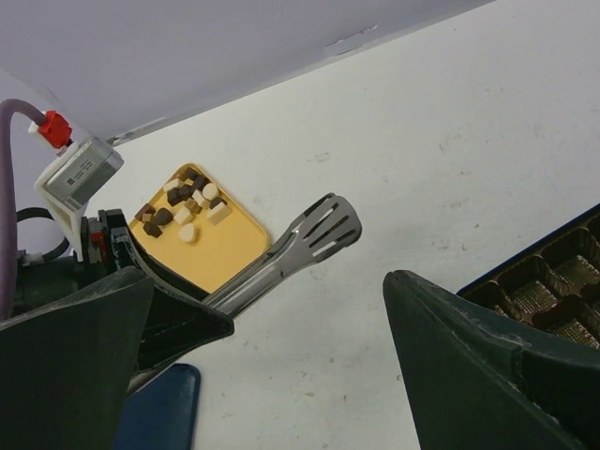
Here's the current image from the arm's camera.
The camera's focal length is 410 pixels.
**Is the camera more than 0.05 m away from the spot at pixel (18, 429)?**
Yes.

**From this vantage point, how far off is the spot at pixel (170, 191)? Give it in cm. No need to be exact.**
I'd say 74 cm.

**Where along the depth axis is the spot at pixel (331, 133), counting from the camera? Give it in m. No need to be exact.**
It's roughly 0.64 m from the lens.

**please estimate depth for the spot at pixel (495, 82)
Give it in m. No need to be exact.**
Roughly 0.54 m from the viewpoint.

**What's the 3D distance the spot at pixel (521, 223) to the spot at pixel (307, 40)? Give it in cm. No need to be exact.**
Estimated: 51 cm.

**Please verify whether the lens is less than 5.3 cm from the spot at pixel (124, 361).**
No.

